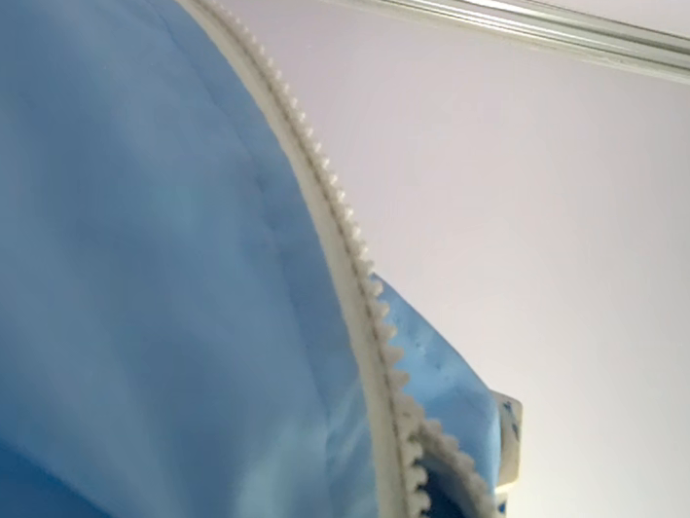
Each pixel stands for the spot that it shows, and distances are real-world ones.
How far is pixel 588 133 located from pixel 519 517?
41.8cm

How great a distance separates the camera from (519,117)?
0.77 metres

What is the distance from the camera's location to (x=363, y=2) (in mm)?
746

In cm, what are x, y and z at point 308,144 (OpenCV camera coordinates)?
(-0.6, -1.9, 11.4)

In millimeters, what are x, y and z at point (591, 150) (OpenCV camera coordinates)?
(300, -125, 775)

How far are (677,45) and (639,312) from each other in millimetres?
308

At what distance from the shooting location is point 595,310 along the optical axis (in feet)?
2.48

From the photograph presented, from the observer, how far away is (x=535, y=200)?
0.76 m

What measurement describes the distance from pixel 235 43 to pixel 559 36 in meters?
0.73

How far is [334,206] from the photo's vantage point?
11.3 centimetres

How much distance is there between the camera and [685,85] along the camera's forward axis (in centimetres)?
80.4

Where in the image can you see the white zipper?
(336, 191)

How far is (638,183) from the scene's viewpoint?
2.560ft

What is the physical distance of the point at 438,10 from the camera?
2.444ft
